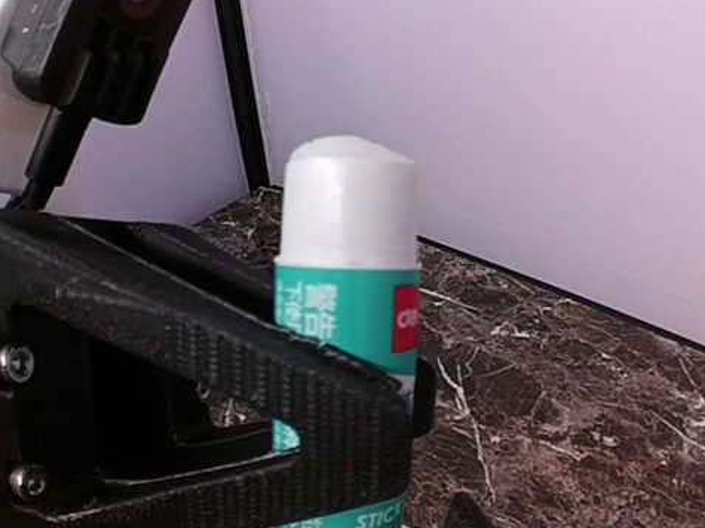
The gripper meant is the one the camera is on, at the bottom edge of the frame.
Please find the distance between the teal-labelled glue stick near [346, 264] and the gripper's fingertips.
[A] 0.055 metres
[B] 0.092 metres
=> A
